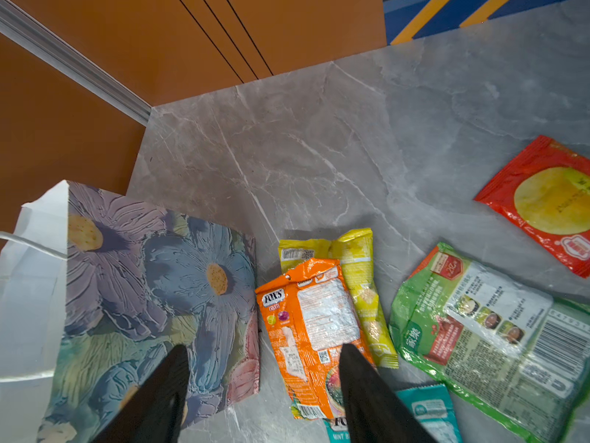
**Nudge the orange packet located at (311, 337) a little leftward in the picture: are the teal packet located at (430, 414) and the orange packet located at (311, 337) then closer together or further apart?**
Further apart.

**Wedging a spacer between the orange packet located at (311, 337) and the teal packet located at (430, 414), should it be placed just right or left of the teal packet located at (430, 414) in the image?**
Left.

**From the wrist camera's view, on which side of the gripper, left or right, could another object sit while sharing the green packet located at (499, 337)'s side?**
Right.

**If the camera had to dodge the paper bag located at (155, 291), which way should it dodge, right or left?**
Right.

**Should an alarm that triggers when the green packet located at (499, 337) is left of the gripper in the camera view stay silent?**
Yes.

